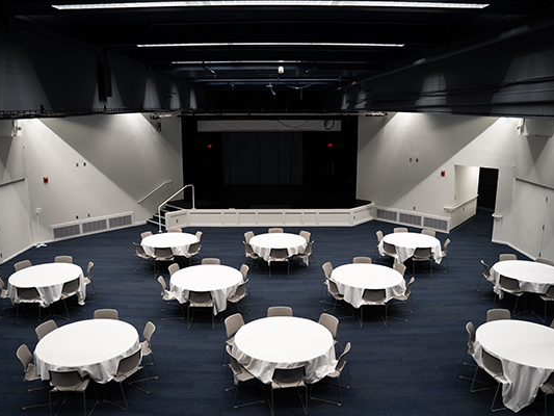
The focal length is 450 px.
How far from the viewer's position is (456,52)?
8.41 m

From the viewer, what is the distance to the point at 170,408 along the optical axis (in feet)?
19.8

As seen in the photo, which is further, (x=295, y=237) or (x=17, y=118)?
(x=295, y=237)

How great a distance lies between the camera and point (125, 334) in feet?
21.6

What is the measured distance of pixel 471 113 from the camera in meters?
8.24

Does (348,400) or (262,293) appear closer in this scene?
(348,400)

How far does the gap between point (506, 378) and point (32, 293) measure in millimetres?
7982

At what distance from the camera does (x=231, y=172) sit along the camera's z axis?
2397 centimetres

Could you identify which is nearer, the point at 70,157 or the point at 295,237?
the point at 295,237

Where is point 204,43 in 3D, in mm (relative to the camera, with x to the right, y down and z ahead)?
(-1356, -3069, 8349)

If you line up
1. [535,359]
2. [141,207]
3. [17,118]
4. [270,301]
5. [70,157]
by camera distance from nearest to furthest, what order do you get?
1. [535,359]
2. [17,118]
3. [270,301]
4. [70,157]
5. [141,207]

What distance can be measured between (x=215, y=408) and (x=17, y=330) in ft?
14.9

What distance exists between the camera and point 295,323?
22.5 ft

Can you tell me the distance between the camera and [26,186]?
513 inches

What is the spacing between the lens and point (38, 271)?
359 inches

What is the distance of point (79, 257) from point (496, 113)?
10736 millimetres

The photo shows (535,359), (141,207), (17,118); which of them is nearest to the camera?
(535,359)

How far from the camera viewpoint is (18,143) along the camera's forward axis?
41.3ft

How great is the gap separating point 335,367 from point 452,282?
557 cm

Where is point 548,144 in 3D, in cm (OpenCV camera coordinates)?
(682, -161, 1135)

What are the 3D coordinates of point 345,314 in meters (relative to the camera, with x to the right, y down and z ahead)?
(1.36, 2.11, 8.89)

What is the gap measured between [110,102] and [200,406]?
6.88 m

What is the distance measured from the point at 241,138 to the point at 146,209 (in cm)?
854
